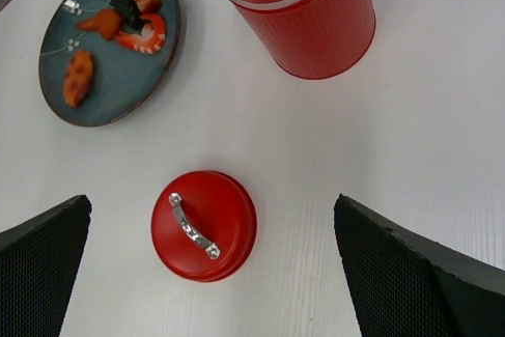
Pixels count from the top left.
lid pixel:
(200, 226)
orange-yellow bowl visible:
No.
plate position in the image:
(94, 106)
